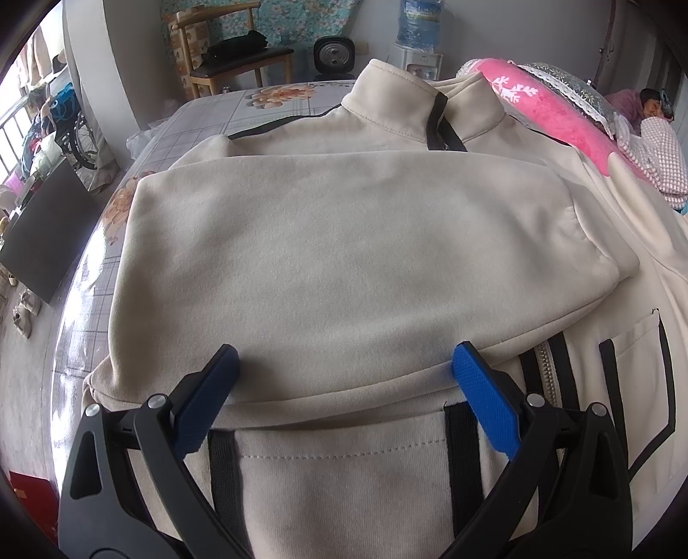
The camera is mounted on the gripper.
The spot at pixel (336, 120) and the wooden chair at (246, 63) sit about 89 centimeters from each other.
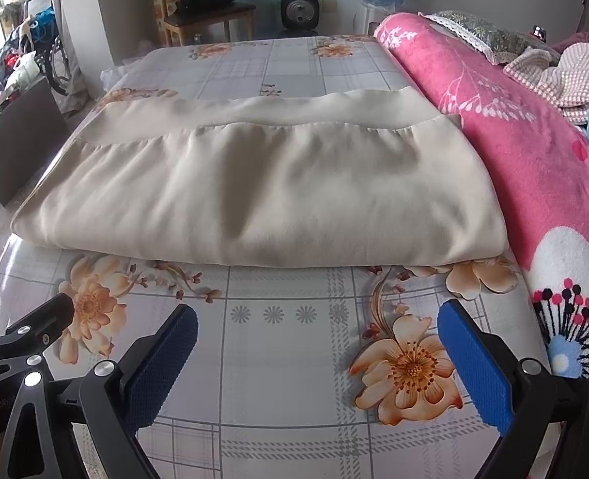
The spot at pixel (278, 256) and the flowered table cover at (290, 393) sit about 9 centimeters from each other.
